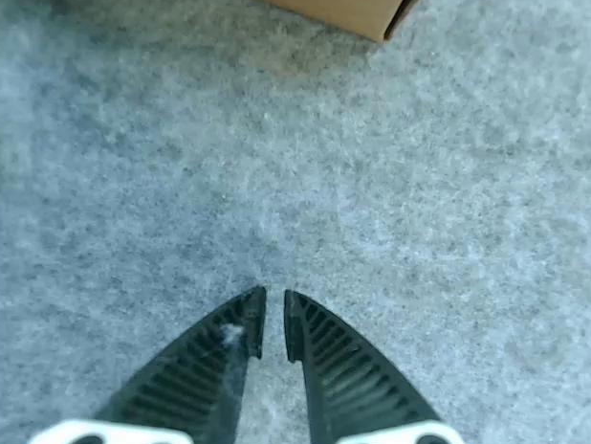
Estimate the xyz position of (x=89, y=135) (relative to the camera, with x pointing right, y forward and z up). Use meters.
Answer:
(-0.063, 0.133, 0.026)

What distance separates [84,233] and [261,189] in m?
0.054

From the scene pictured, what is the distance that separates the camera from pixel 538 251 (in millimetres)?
142

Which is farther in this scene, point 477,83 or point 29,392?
point 477,83

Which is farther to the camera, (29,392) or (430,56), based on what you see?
(430,56)

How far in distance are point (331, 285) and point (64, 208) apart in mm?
84

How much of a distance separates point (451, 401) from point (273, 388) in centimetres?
5.7

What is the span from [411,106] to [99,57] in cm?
10.0

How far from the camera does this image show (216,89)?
0.452ft

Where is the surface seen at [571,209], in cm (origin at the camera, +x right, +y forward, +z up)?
(9.3, 14.4, 0.4)

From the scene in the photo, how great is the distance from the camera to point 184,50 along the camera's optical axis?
0.138 m

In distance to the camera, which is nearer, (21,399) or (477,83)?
(21,399)

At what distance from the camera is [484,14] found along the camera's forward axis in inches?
5.82

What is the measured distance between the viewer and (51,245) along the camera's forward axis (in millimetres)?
129

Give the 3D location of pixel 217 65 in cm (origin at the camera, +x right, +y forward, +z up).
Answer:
(-2.5, 13.9, 5.0)

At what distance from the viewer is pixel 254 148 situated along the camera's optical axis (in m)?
0.137

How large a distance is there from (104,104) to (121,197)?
0.029 meters

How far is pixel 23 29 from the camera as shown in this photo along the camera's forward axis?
0.136m

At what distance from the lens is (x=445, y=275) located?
13.9 centimetres

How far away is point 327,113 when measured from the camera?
14.0 centimetres

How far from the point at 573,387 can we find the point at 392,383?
90 mm
